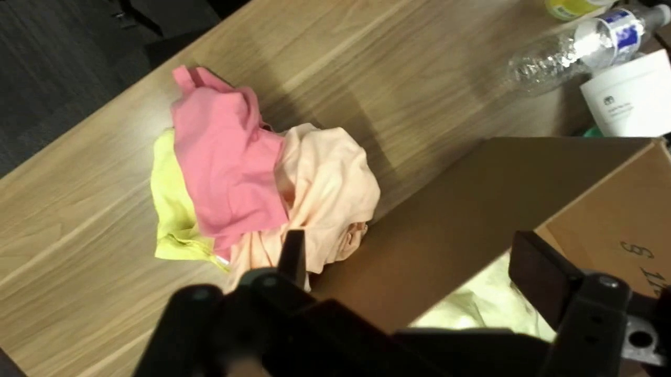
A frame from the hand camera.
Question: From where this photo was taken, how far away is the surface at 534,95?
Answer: Approximately 0.527 m.

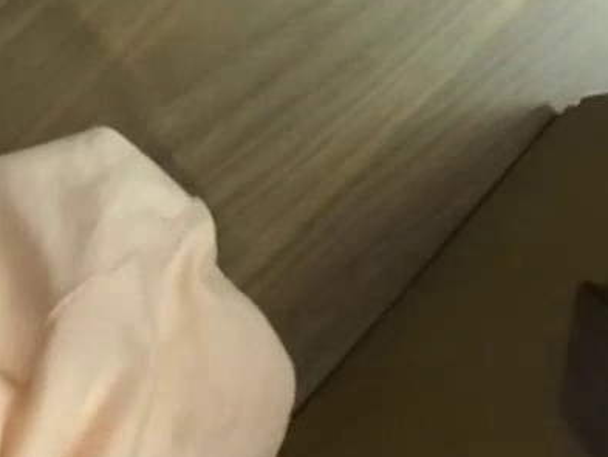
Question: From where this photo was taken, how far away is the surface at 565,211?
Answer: Approximately 0.417 m.

